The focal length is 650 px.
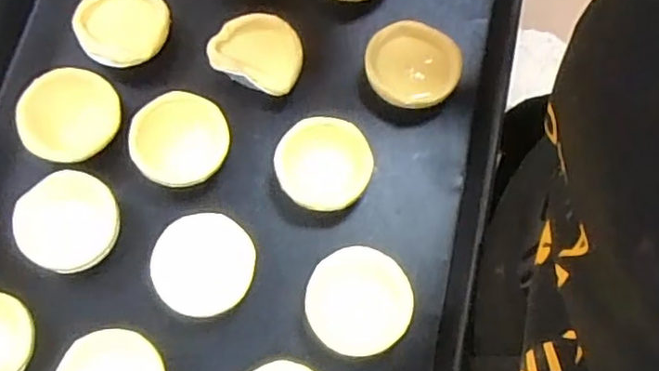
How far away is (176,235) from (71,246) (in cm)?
7.5

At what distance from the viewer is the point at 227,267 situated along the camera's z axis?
456 mm

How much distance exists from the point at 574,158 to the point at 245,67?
329mm

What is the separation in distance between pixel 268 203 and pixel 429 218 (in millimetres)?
121

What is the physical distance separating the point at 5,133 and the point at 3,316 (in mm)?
144

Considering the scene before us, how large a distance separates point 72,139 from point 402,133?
0.25 m

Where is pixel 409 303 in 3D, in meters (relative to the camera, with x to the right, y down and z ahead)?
(0.055, 0.081, 0.443)

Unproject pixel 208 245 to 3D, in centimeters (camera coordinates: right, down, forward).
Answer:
(-8.6, 4.2, 46.0)

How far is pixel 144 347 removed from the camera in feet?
1.42

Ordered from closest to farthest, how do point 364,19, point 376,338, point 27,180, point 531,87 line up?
1. point 376,338
2. point 27,180
3. point 364,19
4. point 531,87

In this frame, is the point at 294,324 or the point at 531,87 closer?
the point at 294,324

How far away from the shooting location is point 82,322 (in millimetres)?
472

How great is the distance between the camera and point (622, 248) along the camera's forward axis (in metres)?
0.18

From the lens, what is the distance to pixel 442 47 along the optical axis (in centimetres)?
50.9

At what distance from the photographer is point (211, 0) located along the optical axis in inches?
21.24

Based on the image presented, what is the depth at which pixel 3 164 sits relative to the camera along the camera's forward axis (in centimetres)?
50.1

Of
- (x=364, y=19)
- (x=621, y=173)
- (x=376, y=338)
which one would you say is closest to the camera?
(x=621, y=173)

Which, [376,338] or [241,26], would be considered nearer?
[376,338]

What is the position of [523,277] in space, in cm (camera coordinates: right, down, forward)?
(10.2, 4.8, 33.9)

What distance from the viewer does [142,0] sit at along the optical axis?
1.717 ft

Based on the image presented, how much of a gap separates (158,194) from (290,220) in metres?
0.10

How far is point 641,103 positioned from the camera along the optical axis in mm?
179

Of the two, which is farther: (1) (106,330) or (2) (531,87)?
(2) (531,87)
